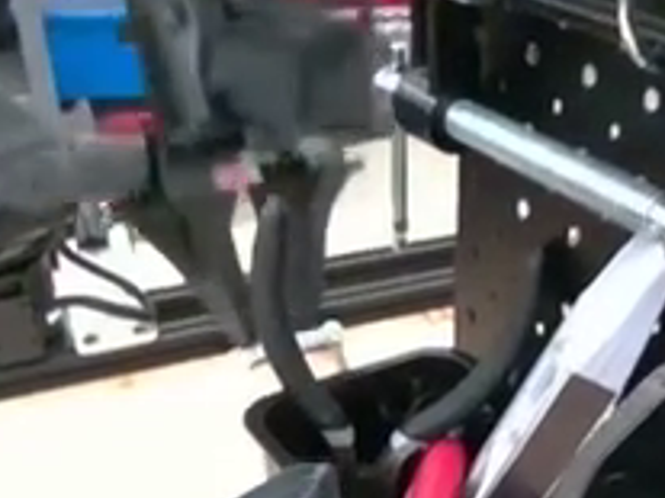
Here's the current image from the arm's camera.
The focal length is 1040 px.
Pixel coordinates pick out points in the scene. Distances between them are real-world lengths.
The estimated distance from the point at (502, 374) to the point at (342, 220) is 56.0 cm.
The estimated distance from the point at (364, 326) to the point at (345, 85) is 34.5 cm.
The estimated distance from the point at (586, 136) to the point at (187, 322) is 46.9 cm.
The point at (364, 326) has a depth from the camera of 73.8 cm.
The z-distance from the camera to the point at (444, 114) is 32.4 cm.
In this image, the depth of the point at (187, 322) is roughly 72.7 cm.
